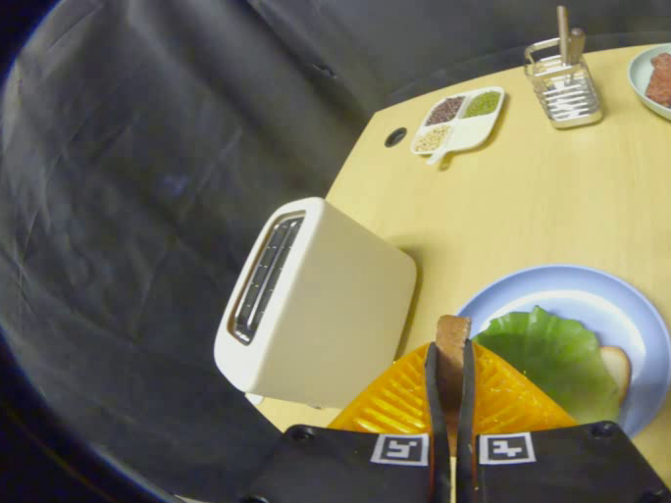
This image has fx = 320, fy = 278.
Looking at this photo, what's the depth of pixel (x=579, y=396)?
6.1 in
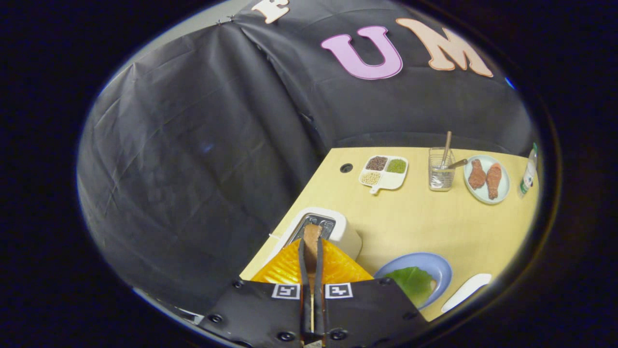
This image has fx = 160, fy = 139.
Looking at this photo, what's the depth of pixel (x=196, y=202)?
20.4 in
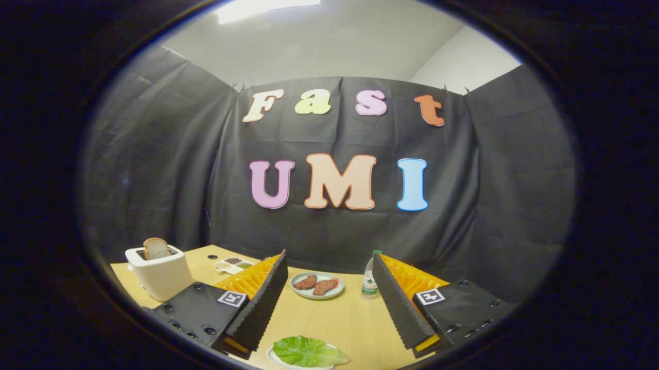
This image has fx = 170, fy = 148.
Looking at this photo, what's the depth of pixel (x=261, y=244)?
35.3 in
